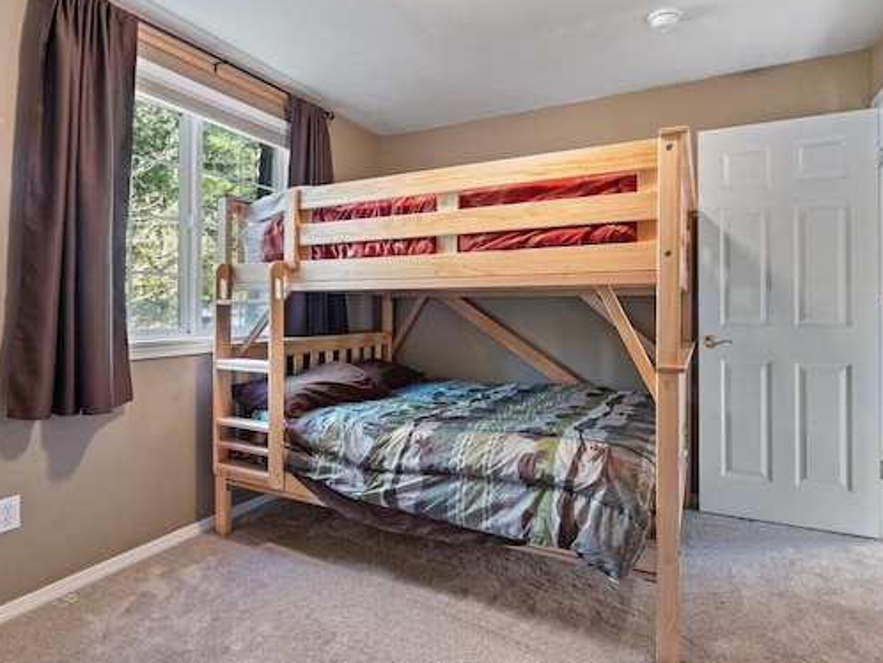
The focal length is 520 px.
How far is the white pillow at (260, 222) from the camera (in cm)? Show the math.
Endpoints: (267, 195), (259, 261)
Actual span ≈ 31.9 cm
Apparent span = √((267 − 259)² + (261 − 195)²) = 66 px
Distance from the camera = focal length × actual span ÷ apparent span = 520 × 31.9 ÷ 66 = 251.3 cm
